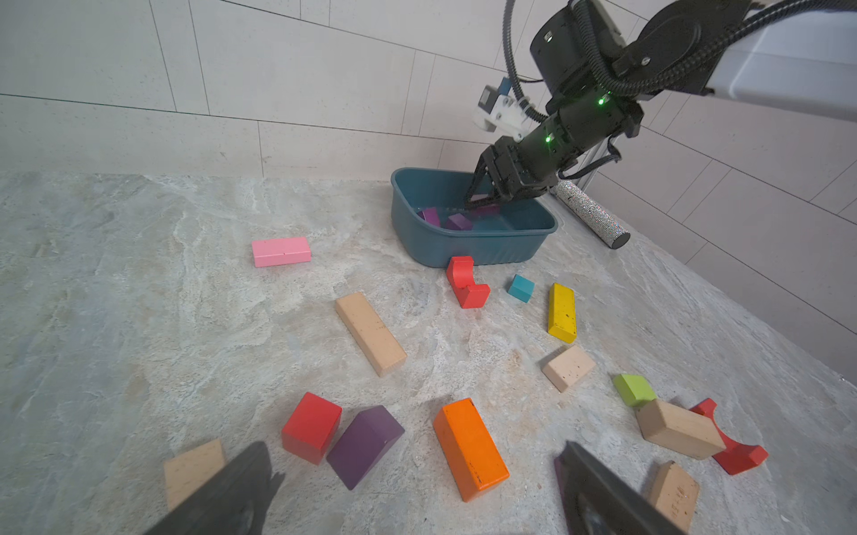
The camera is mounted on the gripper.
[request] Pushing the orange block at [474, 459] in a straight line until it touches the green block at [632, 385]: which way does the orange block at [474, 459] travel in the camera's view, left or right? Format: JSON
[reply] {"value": "right"}
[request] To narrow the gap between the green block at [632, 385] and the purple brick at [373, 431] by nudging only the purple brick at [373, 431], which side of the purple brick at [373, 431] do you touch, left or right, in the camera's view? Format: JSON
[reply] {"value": "left"}
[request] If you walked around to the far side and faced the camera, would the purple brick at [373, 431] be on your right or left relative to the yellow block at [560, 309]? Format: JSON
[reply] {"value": "right"}
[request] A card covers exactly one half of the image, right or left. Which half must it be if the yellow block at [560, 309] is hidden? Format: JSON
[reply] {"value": "right"}
